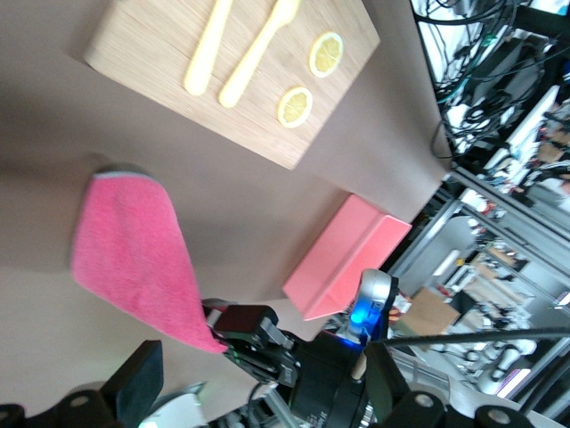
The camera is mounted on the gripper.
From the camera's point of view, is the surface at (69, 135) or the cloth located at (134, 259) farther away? the cloth located at (134, 259)
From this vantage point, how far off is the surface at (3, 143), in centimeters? approximately 29 centimeters
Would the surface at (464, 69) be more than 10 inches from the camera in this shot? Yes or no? yes
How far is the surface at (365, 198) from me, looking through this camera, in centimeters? approximately 90 centimeters
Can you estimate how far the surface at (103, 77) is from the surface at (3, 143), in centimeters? approximately 10 centimeters
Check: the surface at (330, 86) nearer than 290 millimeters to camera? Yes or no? no
